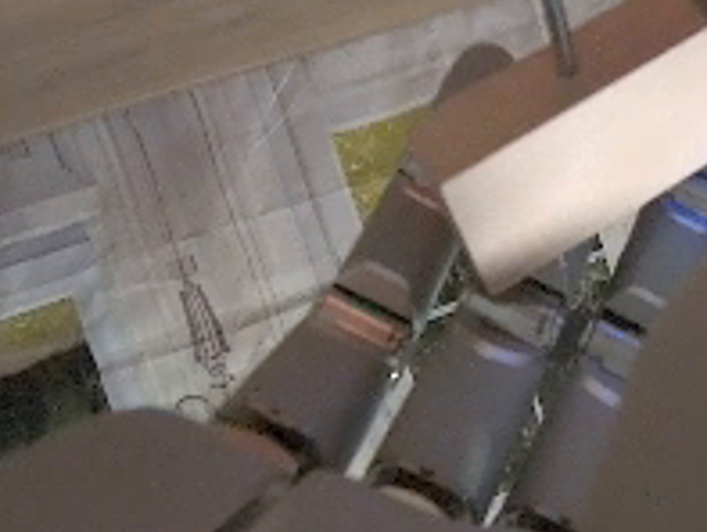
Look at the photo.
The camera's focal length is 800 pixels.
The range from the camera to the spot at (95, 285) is 61.1 centimeters.
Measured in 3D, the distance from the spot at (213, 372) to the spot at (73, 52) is 20.1 centimeters.
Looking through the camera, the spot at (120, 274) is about 60.7 centimeters away.
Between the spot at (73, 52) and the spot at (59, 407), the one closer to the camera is the spot at (73, 52).
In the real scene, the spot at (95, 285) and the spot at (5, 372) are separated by 7.8 centimeters, point to point.
